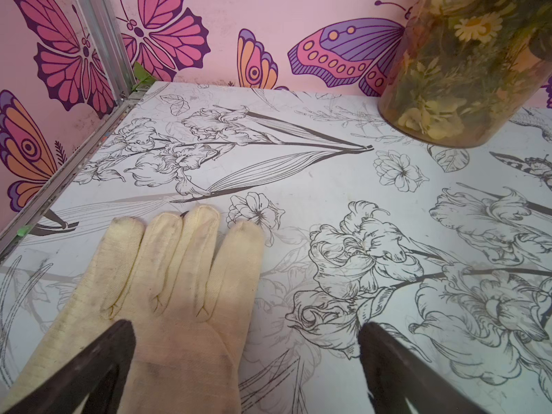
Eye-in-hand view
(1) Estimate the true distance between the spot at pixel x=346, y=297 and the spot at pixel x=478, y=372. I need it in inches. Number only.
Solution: 3.3
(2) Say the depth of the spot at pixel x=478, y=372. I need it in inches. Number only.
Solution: 6.5
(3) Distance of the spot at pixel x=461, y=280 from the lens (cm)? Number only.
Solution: 20.4
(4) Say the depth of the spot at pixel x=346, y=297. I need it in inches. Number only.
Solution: 7.2
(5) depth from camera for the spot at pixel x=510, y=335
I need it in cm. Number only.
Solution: 18.2
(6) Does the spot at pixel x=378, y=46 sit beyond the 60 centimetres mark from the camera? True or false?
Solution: false
